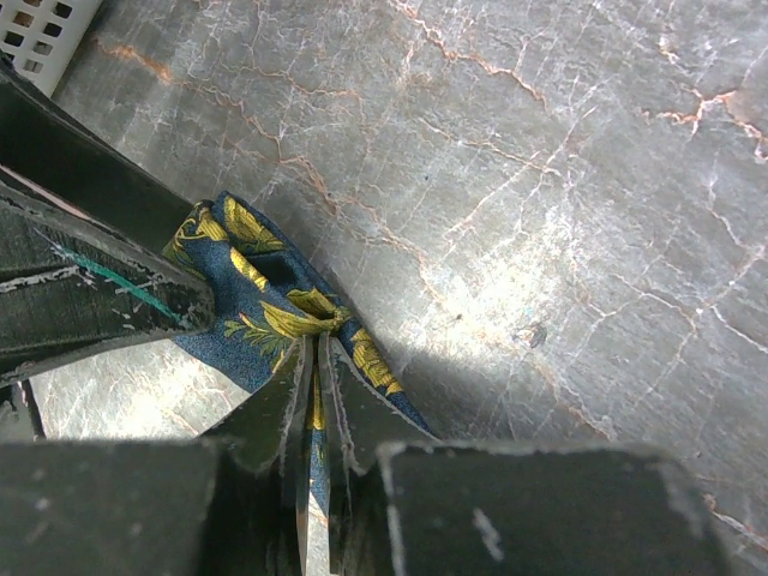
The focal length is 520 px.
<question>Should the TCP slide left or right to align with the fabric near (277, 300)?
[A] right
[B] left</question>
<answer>[B] left</answer>
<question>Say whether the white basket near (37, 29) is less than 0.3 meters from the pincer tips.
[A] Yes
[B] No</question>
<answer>[A] Yes</answer>
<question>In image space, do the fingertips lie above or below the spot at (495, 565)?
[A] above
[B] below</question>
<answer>[A] above</answer>
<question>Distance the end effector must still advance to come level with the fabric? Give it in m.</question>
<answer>0.006 meters</answer>
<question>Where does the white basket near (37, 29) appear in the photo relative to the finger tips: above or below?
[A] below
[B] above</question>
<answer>[B] above</answer>
